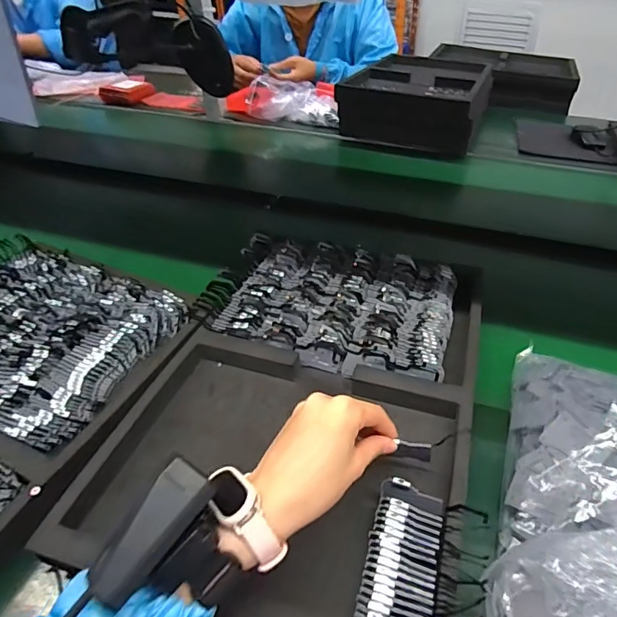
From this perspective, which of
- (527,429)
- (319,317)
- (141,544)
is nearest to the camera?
(141,544)

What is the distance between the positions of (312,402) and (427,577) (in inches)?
5.50

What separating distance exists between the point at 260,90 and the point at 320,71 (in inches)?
10.82

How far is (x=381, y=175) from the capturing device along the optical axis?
101.0 centimetres

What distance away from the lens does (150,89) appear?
1247 mm

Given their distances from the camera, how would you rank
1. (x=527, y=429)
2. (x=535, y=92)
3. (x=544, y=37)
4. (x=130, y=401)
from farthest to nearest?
1. (x=544, y=37)
2. (x=535, y=92)
3. (x=130, y=401)
4. (x=527, y=429)

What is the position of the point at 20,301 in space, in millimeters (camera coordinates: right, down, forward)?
(-319, -10, 551)

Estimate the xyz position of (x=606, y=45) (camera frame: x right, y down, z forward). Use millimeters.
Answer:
(1509, -1331, 1996)

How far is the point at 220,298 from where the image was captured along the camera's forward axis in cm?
53.6

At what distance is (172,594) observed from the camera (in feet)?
0.86

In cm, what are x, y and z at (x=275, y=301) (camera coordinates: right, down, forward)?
(-3.5, -1.0, 52.5)

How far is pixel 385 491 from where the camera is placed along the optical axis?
35.8cm

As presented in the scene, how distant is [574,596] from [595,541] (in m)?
0.05

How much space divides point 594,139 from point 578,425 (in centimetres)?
81.9

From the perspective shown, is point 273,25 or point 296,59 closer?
point 296,59

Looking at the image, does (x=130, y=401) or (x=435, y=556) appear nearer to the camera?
(x=435, y=556)

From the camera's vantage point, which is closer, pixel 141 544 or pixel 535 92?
pixel 141 544

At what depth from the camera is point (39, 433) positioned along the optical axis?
1.427 ft

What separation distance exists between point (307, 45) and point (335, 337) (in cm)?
119.9

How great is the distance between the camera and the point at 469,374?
431 mm

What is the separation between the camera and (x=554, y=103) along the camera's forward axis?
1135 mm

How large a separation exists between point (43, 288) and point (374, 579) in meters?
0.48

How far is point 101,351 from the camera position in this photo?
48.6 centimetres
